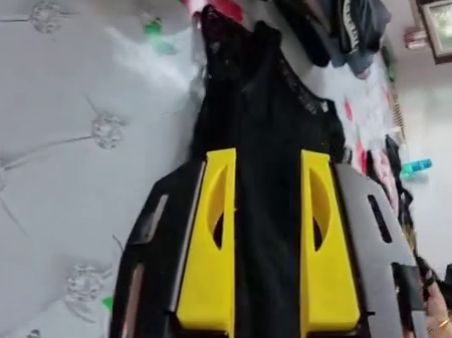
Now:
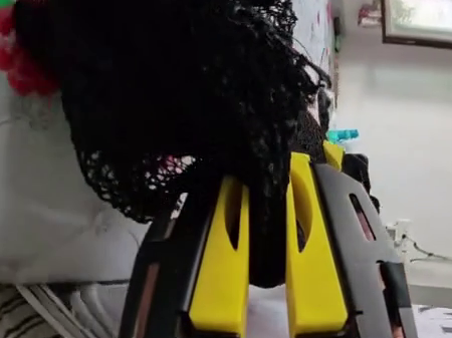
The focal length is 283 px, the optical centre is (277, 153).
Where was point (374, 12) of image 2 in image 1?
[418, 33]
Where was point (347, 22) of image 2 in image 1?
[394, 49]
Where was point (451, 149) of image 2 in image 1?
out of view
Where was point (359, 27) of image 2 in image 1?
[407, 51]
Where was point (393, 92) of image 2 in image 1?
out of view
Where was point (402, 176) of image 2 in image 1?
out of view
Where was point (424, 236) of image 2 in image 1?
out of view
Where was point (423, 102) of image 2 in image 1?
out of view
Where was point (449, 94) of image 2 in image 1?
out of view
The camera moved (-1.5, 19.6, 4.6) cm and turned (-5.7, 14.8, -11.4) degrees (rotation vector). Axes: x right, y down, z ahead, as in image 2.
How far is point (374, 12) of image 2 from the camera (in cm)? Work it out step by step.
Match in image 1: (418, 33)
Lens distortion: too large to triangulate
Estimated depth ≈ 213.8 cm
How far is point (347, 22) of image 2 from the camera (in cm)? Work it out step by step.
Match in image 1: (394, 49)
Lens distortion: too large to triangulate
Estimated depth ≈ 233.0 cm
